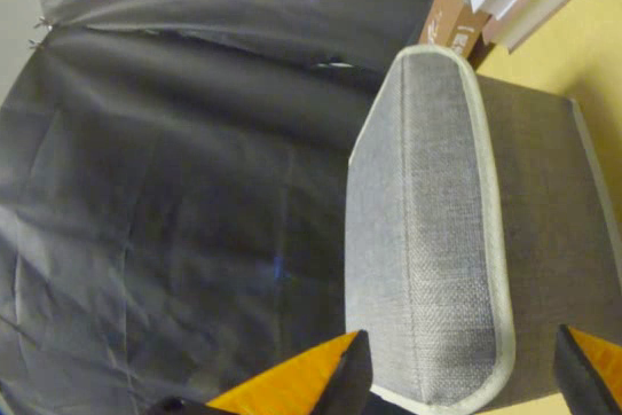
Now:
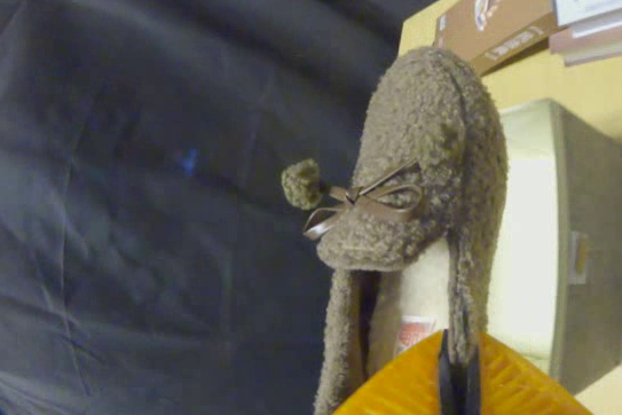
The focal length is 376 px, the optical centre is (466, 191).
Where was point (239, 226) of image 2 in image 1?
[284, 291]
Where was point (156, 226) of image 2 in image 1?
[205, 297]
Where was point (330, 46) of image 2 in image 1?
[343, 117]
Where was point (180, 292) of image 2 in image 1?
[233, 356]
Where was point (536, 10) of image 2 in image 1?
[456, 8]
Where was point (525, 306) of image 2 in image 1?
hidden
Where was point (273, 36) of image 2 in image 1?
[287, 117]
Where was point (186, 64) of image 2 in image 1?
[212, 154]
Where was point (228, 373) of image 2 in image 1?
out of view
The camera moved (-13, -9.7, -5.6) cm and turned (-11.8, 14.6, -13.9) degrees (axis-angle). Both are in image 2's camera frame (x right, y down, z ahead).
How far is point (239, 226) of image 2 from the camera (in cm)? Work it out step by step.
Match in image 1: (284, 291)
Lens distortion: too large to triangulate
Estimated depth ≈ 68.5 cm
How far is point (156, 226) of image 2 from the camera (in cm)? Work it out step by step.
Match in image 1: (205, 297)
Lens distortion: too large to triangulate
Estimated depth ≈ 55.4 cm
